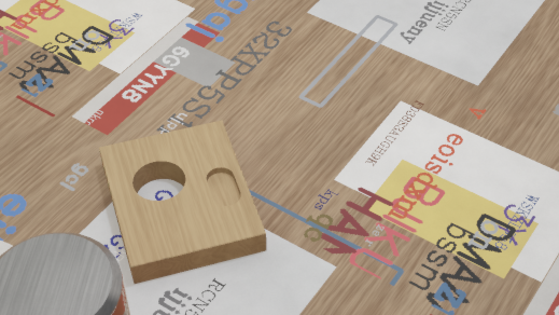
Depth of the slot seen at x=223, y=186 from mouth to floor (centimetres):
0.5
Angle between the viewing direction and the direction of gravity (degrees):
43
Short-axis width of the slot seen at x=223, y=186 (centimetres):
1.8
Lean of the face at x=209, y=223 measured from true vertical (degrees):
90
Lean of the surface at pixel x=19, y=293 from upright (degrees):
90
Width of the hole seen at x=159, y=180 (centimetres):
3.4
